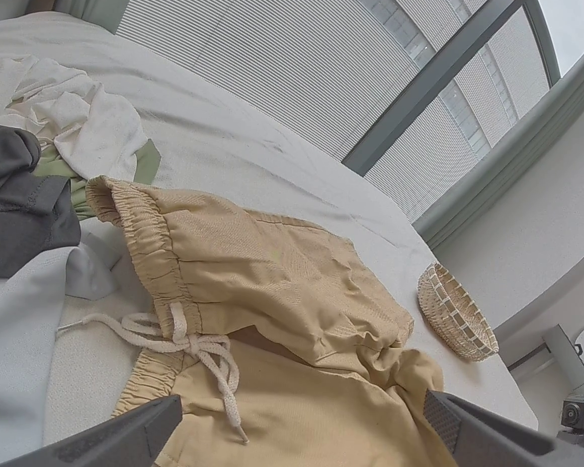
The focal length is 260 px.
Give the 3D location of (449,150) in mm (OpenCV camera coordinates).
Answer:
(997, -550, 1485)

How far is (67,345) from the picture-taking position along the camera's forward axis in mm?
126

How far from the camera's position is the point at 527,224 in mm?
1468

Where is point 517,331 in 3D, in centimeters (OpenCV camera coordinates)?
(195.3, 78.5, 169.1)

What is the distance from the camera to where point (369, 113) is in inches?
53.77

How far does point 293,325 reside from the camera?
0.19 m

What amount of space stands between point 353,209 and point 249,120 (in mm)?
419

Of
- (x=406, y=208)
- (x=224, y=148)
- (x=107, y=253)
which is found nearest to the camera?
(x=107, y=253)

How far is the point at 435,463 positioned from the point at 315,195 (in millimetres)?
561

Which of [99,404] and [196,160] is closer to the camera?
[99,404]

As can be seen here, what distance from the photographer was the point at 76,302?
14.9cm

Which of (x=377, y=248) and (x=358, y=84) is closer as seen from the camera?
(x=377, y=248)

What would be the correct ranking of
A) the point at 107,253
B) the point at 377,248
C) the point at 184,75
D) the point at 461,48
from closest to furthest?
the point at 107,253, the point at 377,248, the point at 184,75, the point at 461,48

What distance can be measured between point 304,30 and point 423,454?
1.42 metres

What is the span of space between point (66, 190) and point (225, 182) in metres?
0.25

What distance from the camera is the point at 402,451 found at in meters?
0.22

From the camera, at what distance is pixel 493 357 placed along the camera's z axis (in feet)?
2.24

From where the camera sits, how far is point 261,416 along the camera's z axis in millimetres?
163

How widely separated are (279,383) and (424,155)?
164.0 centimetres

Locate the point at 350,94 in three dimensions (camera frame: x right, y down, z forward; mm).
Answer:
(301, -727, 1272)

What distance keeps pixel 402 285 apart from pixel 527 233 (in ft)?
5.46

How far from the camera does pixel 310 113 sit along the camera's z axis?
128.5cm

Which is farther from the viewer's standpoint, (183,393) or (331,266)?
(331,266)
